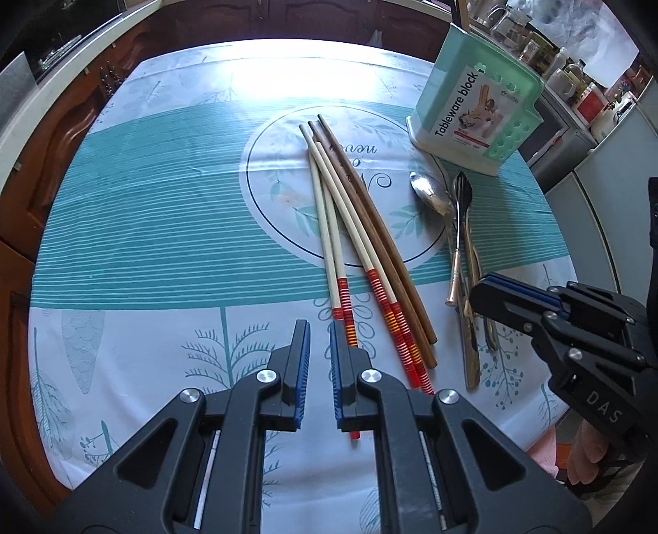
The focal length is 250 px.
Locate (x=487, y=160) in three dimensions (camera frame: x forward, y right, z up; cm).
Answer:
(23.6, 19.3, 11.5)

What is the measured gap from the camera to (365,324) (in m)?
0.168

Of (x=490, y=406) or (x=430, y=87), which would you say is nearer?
(x=490, y=406)

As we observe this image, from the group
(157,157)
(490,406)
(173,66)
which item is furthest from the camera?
(173,66)

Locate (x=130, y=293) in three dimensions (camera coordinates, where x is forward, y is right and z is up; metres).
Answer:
(0.148, -0.144, -0.026)

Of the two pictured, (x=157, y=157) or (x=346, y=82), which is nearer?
(x=157, y=157)

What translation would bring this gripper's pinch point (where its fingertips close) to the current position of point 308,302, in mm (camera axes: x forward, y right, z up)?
(37, -9, 5)

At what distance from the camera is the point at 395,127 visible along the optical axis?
0.256 m

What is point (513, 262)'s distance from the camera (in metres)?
0.211

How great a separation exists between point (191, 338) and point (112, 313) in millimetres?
73

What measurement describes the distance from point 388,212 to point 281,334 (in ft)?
0.423

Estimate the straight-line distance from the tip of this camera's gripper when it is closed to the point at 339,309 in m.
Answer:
0.036

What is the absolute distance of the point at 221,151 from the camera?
0.207 metres

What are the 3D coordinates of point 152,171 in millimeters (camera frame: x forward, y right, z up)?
(189, -161, 82)

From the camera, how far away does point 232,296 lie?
161 mm

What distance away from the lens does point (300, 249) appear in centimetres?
18.2

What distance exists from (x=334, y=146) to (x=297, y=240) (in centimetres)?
10.6

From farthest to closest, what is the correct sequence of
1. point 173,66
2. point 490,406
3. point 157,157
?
1. point 173,66
2. point 157,157
3. point 490,406

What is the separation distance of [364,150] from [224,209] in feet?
0.469

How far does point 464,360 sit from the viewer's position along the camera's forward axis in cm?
16.4

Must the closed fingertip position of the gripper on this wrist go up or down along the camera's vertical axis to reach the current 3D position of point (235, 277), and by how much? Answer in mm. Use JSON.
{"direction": "up", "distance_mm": 22}

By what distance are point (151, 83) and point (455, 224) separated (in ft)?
1.473

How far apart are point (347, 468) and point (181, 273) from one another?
0.179 m

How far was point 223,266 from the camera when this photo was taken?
168mm

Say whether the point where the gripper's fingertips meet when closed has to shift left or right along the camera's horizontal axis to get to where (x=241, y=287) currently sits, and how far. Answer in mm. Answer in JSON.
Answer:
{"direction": "left", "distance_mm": 55}

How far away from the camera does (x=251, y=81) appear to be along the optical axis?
10.20 inches

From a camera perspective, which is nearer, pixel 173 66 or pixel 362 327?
pixel 362 327
